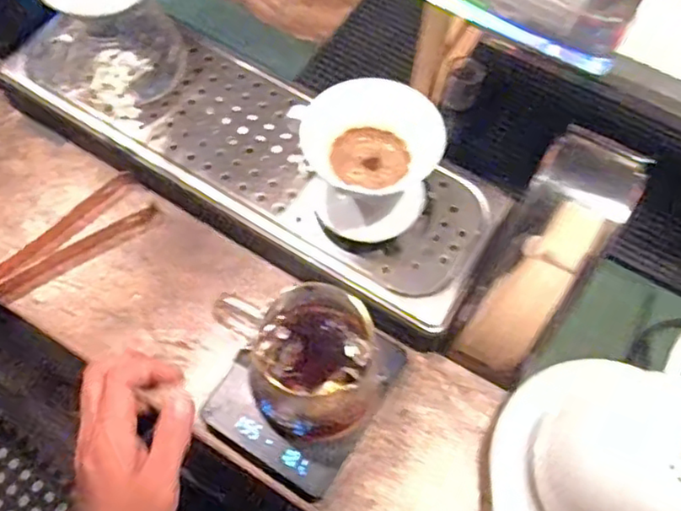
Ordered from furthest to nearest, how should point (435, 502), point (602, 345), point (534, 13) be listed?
point (602, 345)
point (435, 502)
point (534, 13)

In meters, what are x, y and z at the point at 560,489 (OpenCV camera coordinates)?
(0.160, 0.170, 0.471)

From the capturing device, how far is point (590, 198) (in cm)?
49.3

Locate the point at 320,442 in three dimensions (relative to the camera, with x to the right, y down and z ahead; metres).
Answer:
(-0.016, 0.155, 0.534)

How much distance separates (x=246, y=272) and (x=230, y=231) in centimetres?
4.5

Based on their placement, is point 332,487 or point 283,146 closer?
point 332,487

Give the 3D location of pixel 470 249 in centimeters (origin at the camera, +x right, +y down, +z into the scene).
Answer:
(11.8, -0.6, 58.8)

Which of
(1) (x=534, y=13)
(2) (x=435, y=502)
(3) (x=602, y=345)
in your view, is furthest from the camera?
(3) (x=602, y=345)

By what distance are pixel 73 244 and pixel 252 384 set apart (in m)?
0.235

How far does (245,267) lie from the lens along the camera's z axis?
0.623 metres

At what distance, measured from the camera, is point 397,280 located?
1.894 ft

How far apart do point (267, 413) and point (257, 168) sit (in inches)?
9.19

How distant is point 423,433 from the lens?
22.08 inches

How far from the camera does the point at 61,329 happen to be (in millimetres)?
587

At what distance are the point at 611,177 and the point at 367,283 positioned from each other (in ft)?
0.715

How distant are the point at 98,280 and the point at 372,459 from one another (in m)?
0.308

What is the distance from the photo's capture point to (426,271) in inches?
22.86

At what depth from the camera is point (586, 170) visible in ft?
1.628

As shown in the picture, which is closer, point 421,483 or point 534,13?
point 534,13

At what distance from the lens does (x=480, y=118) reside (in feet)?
2.034

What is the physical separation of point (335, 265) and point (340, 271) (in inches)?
0.41

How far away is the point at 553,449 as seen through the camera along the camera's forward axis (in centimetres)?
48.3

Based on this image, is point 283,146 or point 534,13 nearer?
point 534,13
